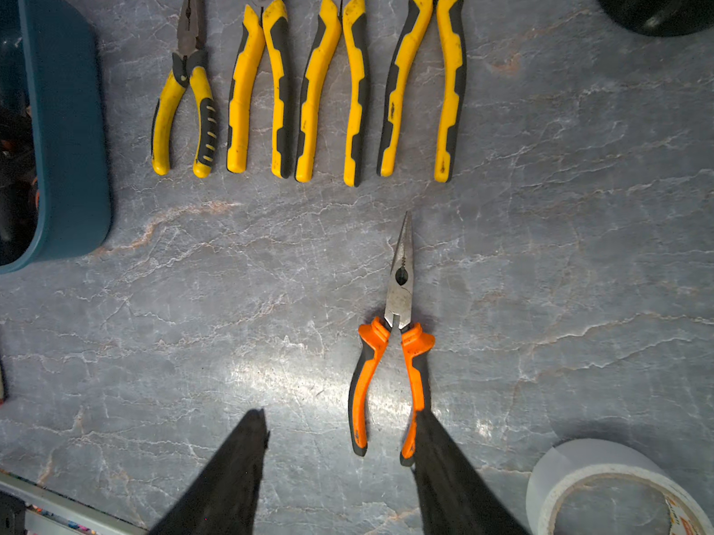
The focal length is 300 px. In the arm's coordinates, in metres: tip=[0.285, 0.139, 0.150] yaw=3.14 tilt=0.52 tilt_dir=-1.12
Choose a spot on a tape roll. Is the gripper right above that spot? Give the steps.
Tape roll: pixel (583, 460)
Where the gripper would land: (378, 335)
Offset right in the image ≈ 0.124 m
Offset up in the image ≈ -0.064 m
Image right, in the arm's axes = (cos(yaw), sin(yaw)) = (cos(3.14), sin(3.14)) = (-1.000, 0.002)
Image up, in the arm's axes = (-sin(yaw), cos(yaw)) = (-0.002, -1.000)
Move = offset right × image right + offset up × image up = 0.124 × (-1.000, 0.002) + (-0.064) × (-0.002, -1.000) = (-0.124, 0.064) m
New position = tip + move = (0.285, 0.139) + (-0.124, 0.064) = (0.161, 0.203) m
Length of the move = √((-0.124)² + 0.064²) = 0.140 m
Lined up (within 0.02 m)? 0.140 ≥ 0.02, so no
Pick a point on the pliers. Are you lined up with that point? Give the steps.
Pliers: pixel (418, 342)
Where the gripper would land: (378, 335)
Offset right in the image ≈ 0.027 m
Offset up in the image ≈ -0.003 m
Image right, in the arm's axes = (cos(yaw), sin(yaw)) = (cos(3.14), sin(3.14)) = (-1.000, 0.002)
Image up, in the arm's axes = (-sin(yaw), cos(yaw)) = (-0.002, -1.000)
Move = offset right × image right + offset up × image up = 0.027 × (-1.000, 0.002) + (-0.003) × (-0.002, -1.000) = (-0.027, 0.003) m
New position = tip + move = (0.285, 0.139) + (-0.027, 0.003) = (0.258, 0.142) m
Length of the move = √((-0.027)² + 0.003²) = 0.027 m
Lined up (within 0.02 m)? 0.027 ≥ 0.02, so no
